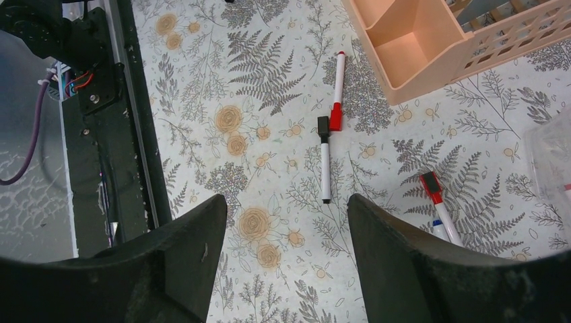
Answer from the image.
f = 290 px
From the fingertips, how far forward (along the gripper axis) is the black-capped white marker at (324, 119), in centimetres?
18.4
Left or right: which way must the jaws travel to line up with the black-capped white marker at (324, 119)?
right
